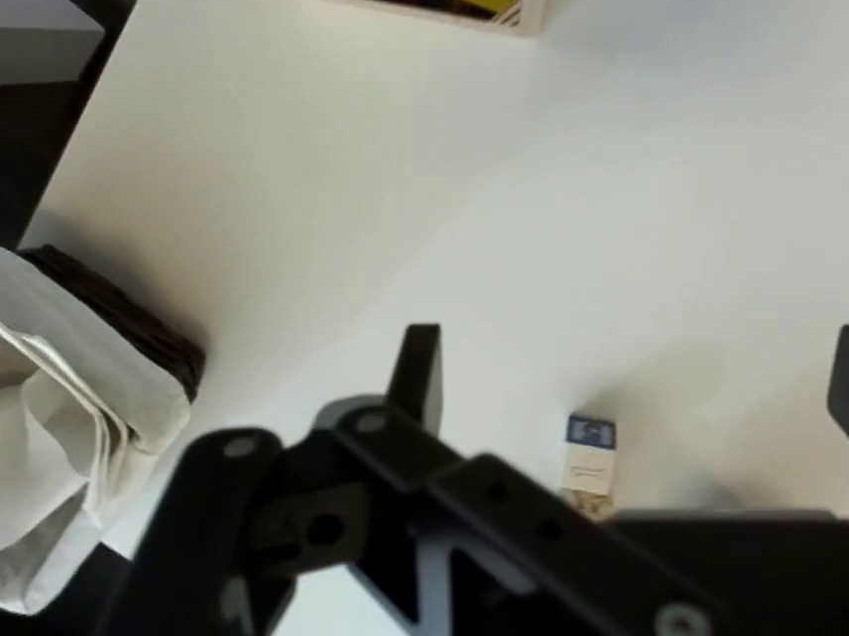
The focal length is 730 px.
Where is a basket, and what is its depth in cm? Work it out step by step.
Pixel: (121, 311)
Edges: (44, 245), (201, 378)
Size in the image = sqrt((201 - 44)^2 + (378 - 245)^2) = 206 px
Real size ≈ 11.8 cm
Distance from the camera = focal length * real size / size in the image = 730 * 11.8 / 206 = 41.8 cm
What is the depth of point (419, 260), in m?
0.417
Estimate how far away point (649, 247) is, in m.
0.398
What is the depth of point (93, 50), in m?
1.074
